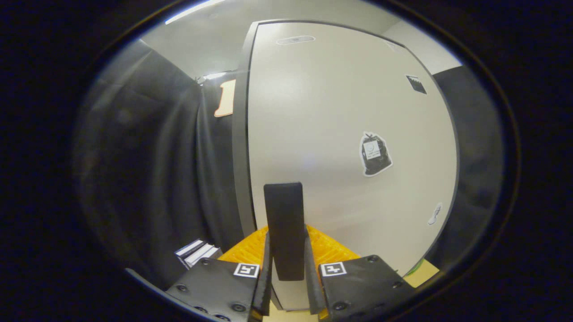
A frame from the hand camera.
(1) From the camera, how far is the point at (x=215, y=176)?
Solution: roughly 80.8 cm
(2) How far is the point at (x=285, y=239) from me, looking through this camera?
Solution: roughly 11.1 cm
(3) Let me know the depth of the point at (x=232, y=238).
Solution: roughly 77.2 cm
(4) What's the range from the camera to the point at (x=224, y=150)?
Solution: roughly 82.1 cm
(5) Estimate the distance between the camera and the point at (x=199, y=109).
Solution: roughly 85.1 cm
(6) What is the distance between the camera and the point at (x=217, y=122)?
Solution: roughly 83.4 cm
